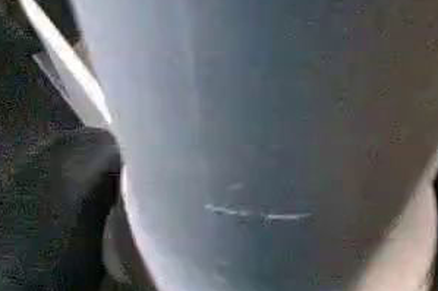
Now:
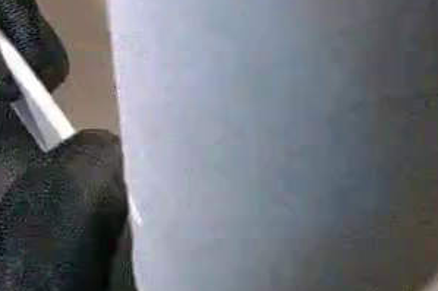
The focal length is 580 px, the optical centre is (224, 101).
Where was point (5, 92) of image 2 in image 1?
[27, 45]
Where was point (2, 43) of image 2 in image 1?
out of view
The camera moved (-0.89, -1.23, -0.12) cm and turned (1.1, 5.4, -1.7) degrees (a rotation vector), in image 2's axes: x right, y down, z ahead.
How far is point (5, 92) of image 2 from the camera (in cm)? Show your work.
In image 1: (27, 45)
Lens distortion: small
Corrected for the turn = (27, 45) rotated by (-1.1, -5.4, 1.7) degrees = (-34, 47)
Parallax in y = 47 - 92 = -45 px
Pixels from centre = 47 - 101 = -54 px
Depth = (focal length * move down - pixels from centre * move ahead) / parallax = (580 * (-1.23) - (-54) * (-0.12)) / (-45) = (-713.4 - 6.48) / (-45) = -719.88 / (-45) = 16.0 cm
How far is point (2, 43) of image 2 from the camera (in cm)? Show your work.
In image 1: out of view, so can't triangulate
Depth ~ 15.7 cm
